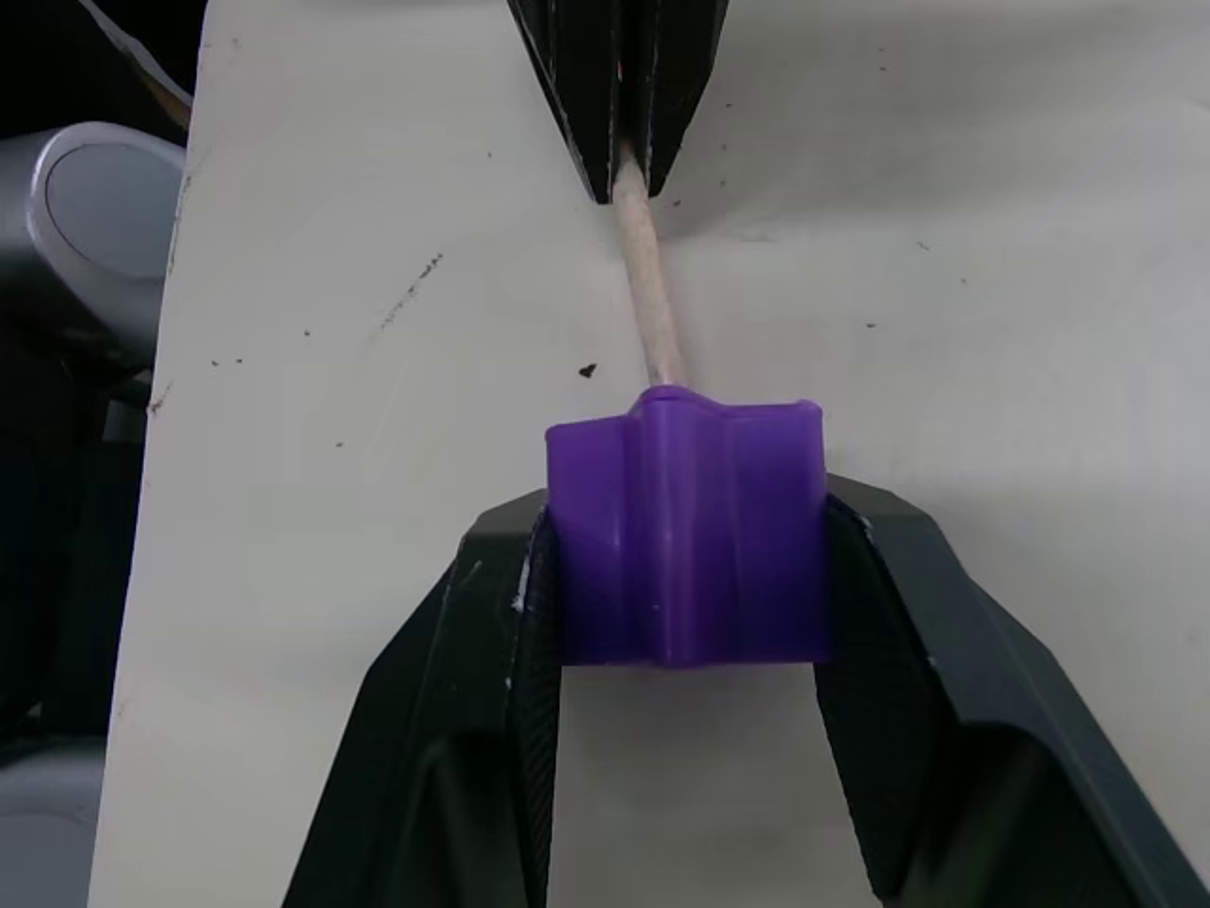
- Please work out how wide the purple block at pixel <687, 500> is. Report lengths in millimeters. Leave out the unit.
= 30
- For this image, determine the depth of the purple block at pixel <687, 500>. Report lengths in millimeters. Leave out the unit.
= 78
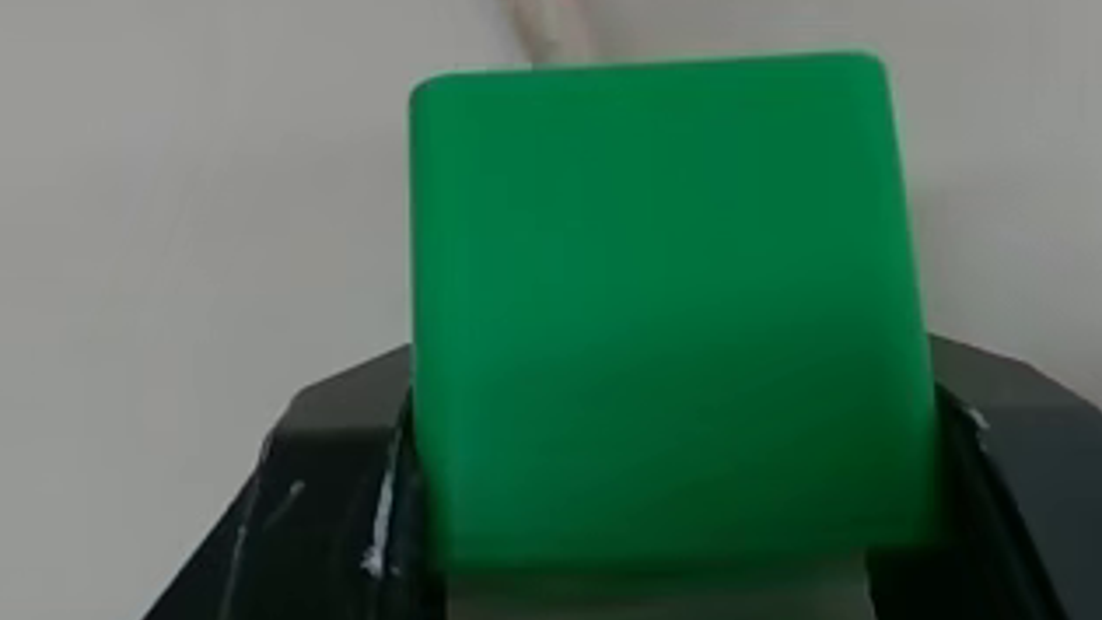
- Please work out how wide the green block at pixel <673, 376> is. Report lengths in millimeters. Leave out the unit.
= 27
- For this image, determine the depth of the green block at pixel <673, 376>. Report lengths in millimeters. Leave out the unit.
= 73
